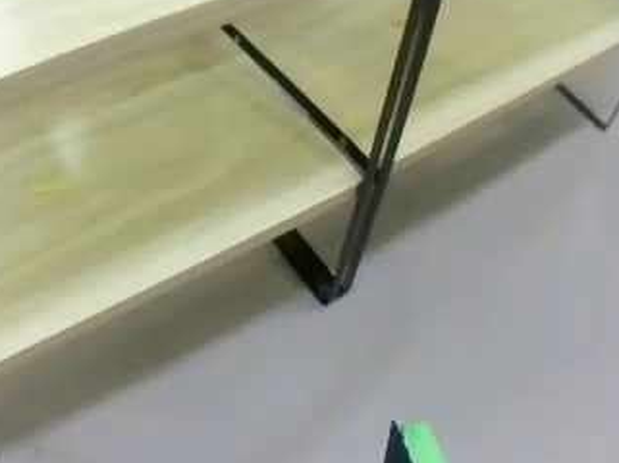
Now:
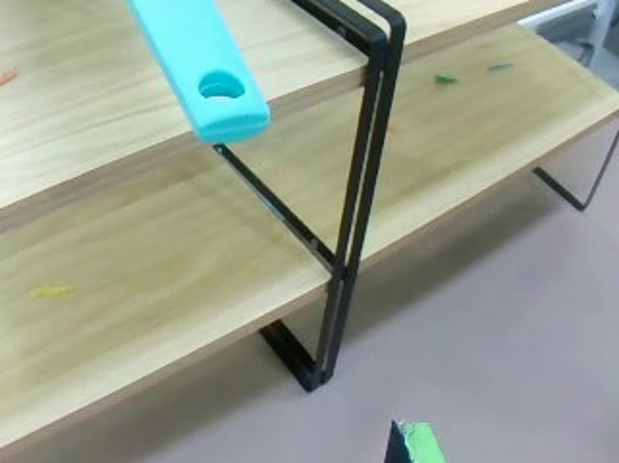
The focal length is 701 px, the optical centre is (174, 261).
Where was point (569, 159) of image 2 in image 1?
[592, 75]
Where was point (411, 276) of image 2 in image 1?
[430, 187]
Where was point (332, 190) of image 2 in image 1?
[361, 85]
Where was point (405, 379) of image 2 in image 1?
[425, 294]
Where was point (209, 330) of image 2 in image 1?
[229, 232]
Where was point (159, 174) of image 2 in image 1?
[170, 64]
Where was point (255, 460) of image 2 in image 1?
[267, 376]
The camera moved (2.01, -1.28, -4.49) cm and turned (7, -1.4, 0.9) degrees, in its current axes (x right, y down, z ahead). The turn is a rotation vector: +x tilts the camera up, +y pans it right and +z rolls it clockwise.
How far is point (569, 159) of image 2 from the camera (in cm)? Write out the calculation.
Match in image 1: (592, 75)
Lens distortion: too large to triangulate
Depth ≈ 77.4 cm
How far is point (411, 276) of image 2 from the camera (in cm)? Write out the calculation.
Match in image 1: (430, 187)
Lens distortion: too large to triangulate
Depth ≈ 67.7 cm
